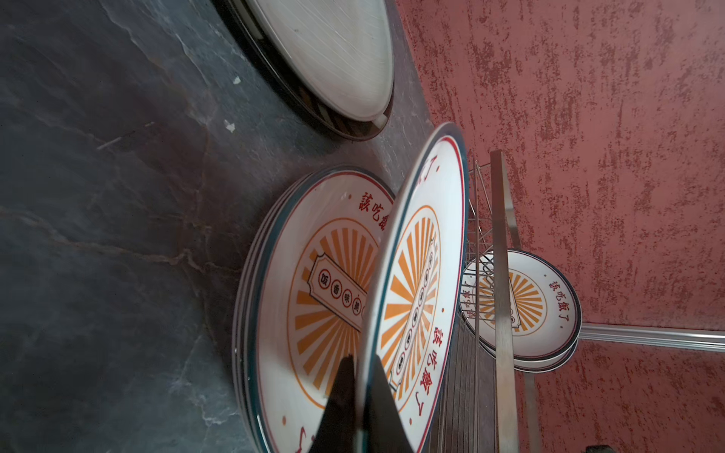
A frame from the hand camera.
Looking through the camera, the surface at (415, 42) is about 18 inches away.
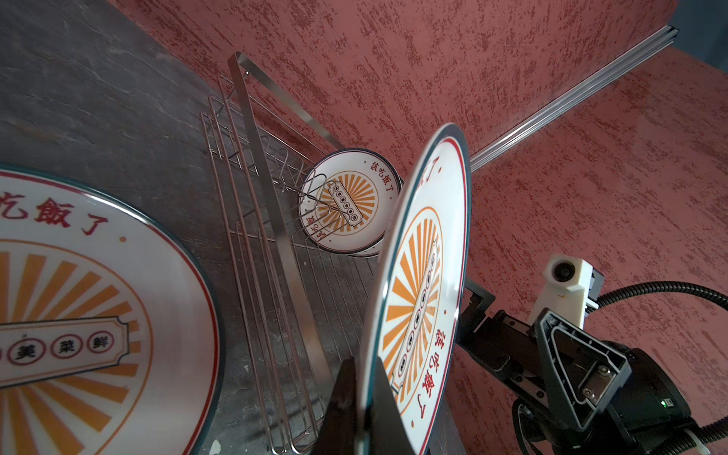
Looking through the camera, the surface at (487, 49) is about 22 inches away.
